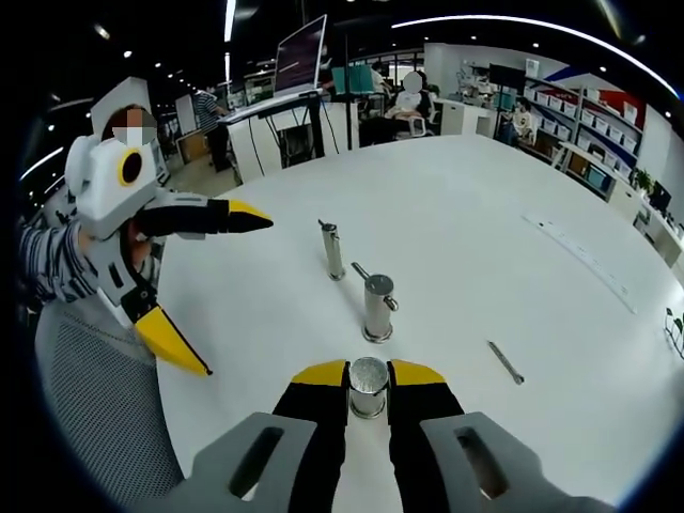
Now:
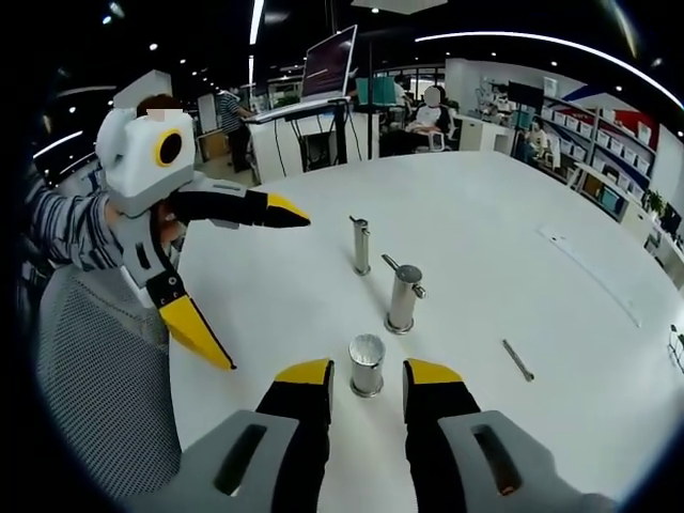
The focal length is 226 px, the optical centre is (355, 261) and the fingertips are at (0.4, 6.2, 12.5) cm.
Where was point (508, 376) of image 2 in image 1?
[496, 378]
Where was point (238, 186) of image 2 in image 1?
[199, 197]
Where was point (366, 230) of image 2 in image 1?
[334, 235]
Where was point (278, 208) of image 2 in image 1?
[240, 213]
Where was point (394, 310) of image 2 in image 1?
[371, 319]
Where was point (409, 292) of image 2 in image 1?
[382, 304]
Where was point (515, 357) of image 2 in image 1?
[503, 359]
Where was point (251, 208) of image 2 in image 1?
[215, 217]
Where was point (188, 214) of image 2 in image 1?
[155, 230]
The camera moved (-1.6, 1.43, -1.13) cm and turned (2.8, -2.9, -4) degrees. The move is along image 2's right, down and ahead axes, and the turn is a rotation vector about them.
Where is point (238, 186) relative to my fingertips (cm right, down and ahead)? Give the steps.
In image 1: (199, 197)
Lens distortion: too large to triangulate
Depth by eye: about 18.5 cm
Right of the camera: about -11.0 cm
Down from the camera: about -7.0 cm
Offset = (right, down, depth) - fingertips = (-11.0, -7.0, 18.5) - (0.4, 6.2, 12.5) = (-11.4, -13.2, 6.0) cm
Would closing now pinch that exact spot? no
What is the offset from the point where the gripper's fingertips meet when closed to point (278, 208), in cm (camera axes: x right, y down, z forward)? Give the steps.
In image 1: (240, 213)
Lens distortion: too large to triangulate
Depth by eye: about 19.4 cm
Right of the camera: about -7.0 cm
Down from the camera: about -4.7 cm
Offset = (right, down, depth) - fingertips = (-7.0, -4.7, 19.4) - (0.4, 6.2, 12.5) = (-7.4, -10.9, 6.9) cm
Would closing now pinch that exact spot? no
